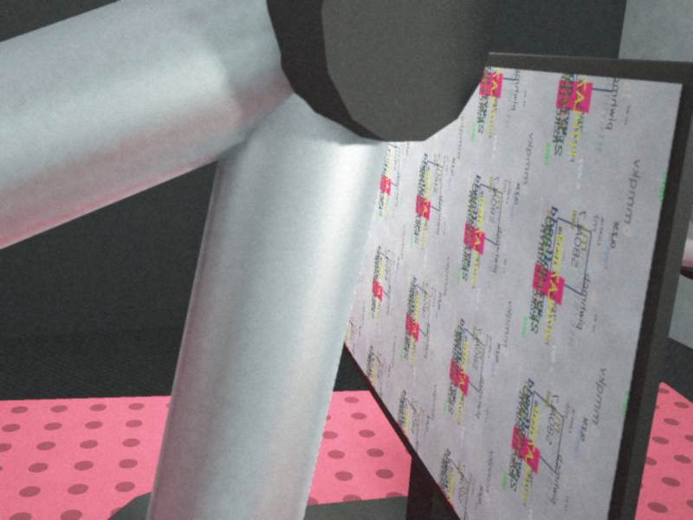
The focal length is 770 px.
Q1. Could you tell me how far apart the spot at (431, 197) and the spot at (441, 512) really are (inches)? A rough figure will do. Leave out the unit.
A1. 10

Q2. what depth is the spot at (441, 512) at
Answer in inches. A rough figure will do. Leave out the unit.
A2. 25

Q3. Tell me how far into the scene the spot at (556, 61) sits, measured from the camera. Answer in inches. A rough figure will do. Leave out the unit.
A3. 16

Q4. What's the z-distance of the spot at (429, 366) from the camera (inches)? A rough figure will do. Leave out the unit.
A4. 24

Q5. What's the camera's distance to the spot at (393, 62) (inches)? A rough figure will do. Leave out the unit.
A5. 12

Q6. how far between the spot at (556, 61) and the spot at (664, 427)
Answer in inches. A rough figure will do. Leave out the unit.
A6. 28

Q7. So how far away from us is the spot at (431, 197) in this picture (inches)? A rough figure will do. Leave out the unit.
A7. 23

